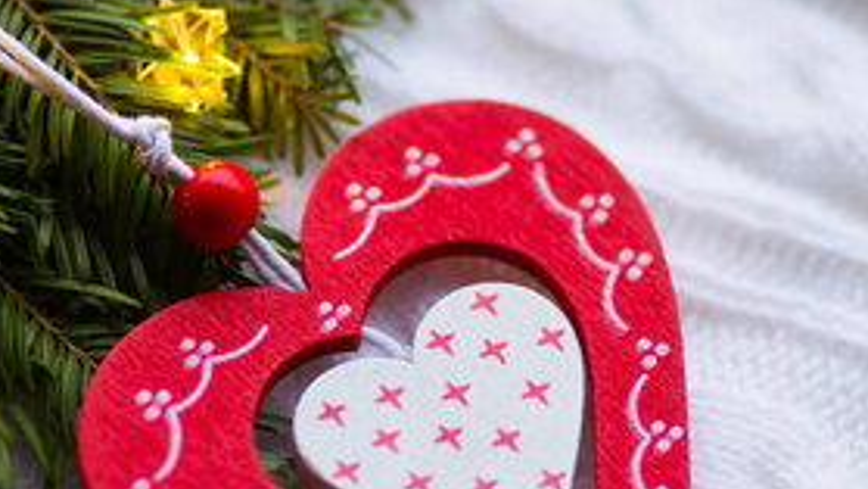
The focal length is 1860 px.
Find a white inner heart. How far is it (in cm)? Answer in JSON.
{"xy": [455, 418], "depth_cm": 22.0}
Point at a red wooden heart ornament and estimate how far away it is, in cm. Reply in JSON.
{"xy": [350, 253], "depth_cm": 22.8}
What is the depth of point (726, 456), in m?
0.229
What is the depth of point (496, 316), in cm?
22.7
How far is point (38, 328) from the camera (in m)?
0.217
